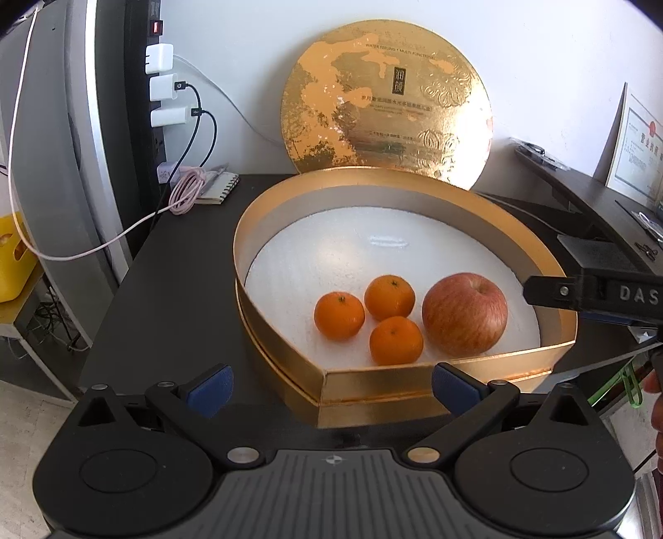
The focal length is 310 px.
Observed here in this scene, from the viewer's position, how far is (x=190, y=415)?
7.4cm

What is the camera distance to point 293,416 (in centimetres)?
24.4

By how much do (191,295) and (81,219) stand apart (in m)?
0.258

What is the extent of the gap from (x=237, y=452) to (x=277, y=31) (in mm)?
585

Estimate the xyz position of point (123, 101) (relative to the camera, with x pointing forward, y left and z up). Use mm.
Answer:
(327, 331, 297)

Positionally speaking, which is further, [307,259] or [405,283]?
[307,259]

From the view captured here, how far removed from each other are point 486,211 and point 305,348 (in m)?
0.322

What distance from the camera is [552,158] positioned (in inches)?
20.08

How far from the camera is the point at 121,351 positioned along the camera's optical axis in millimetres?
259

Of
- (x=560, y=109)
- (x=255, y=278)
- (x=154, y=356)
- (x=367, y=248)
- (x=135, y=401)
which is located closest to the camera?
(x=135, y=401)

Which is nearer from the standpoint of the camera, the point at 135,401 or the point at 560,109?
the point at 135,401

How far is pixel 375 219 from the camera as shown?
0.434m

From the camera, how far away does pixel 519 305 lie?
338 mm

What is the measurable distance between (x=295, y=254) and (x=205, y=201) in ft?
0.743

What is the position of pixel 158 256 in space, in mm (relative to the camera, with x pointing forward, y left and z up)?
(370, 242, 47)

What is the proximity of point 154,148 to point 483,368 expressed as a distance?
54.2 cm

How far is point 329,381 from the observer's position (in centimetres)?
18.5

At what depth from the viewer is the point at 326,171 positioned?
1.305 ft

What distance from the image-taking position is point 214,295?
12.98 inches

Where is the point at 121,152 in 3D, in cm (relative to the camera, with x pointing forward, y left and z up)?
(36.4, 33.9, 21.9)

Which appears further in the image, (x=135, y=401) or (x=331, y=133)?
(x=331, y=133)

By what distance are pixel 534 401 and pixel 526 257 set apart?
341 mm

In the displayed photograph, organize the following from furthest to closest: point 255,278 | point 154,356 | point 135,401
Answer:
point 255,278 → point 154,356 → point 135,401
